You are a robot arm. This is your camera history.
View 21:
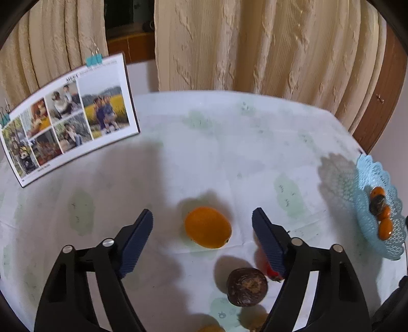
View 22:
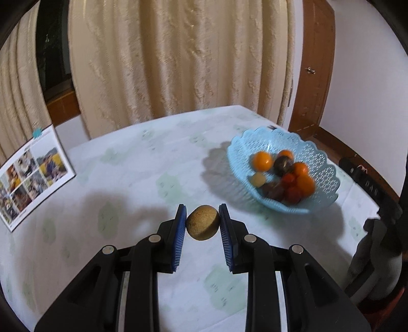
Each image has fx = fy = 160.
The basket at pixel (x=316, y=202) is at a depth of 0.206 meters.
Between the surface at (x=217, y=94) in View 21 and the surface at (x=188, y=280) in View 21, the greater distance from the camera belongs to the surface at (x=217, y=94) in View 21.
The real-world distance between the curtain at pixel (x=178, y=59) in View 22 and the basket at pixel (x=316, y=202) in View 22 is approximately 0.708 meters.
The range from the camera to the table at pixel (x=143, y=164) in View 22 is 0.320 meters.
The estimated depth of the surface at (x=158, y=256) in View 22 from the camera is 0.067 meters.
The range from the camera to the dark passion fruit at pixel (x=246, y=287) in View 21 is 0.099 meters.
